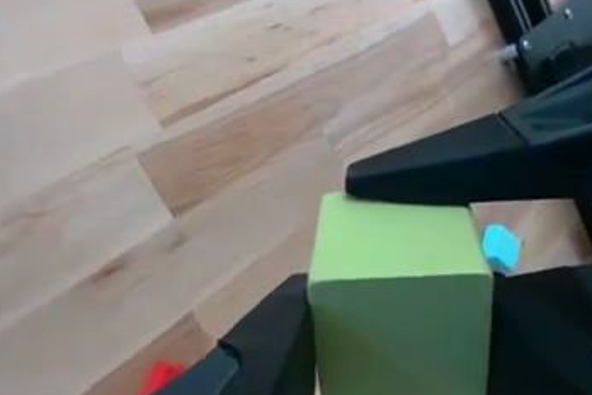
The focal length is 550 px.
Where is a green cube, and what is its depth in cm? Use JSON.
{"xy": [402, 302], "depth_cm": 8.8}
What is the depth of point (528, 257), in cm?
47.7
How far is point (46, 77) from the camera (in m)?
0.255
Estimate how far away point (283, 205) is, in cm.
32.7
